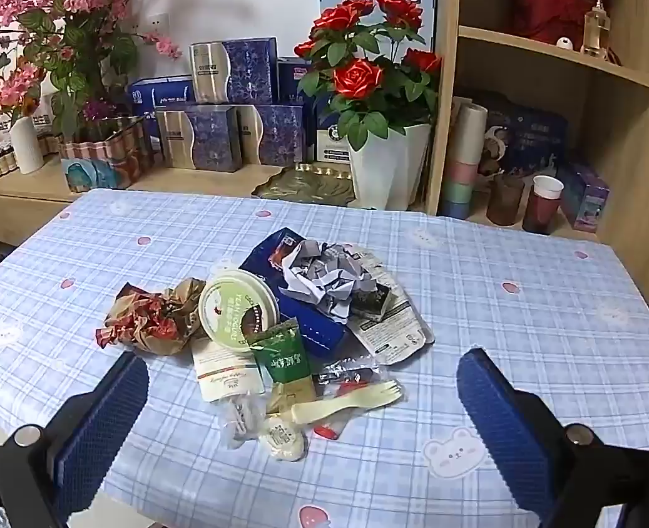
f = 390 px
Which one is less deep in the scene, the plastic spork located at (342, 404) or the blue checked cloth located at (523, 348)? Answer: The nearer one is the plastic spork.
Please report the distance between the lens and the crumpled red-brown wrapper located at (154, 317). In mm, please. Answer: The depth is 391 millimeters.
What distance separates the round white-green lid located at (238, 310) from the camera (mm)? Answer: Close to 375 millimeters.
